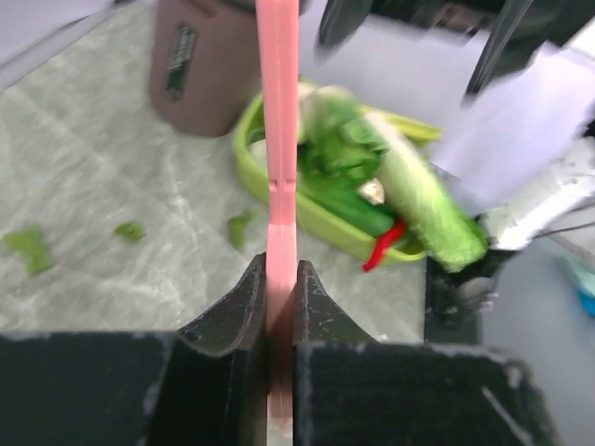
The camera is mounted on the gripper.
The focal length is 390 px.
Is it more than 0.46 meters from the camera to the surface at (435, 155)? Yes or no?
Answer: Yes
